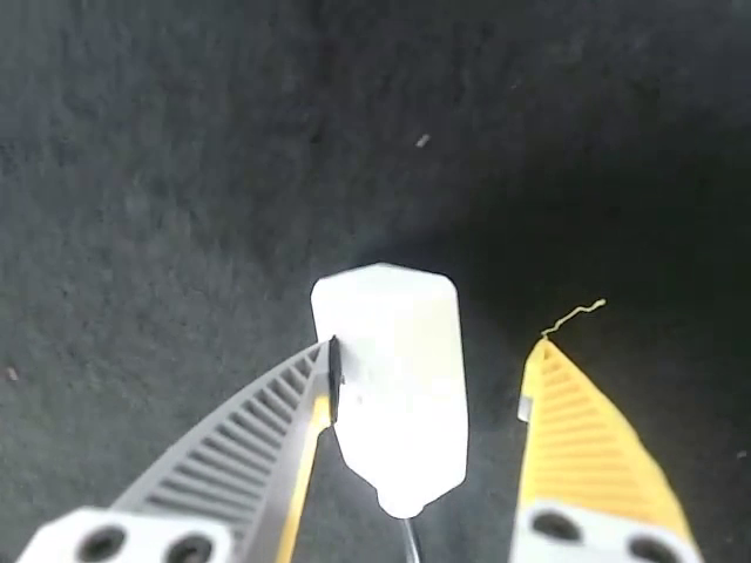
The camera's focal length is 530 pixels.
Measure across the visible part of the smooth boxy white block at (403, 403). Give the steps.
True span ≈ 6.0 cm
Edges: (377, 264), (423, 506)
Span in pixels = √((423 - 377)² + (506 - 264)²) = 246 px
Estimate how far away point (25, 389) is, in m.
0.195
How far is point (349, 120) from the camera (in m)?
0.134
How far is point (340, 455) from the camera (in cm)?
15.9
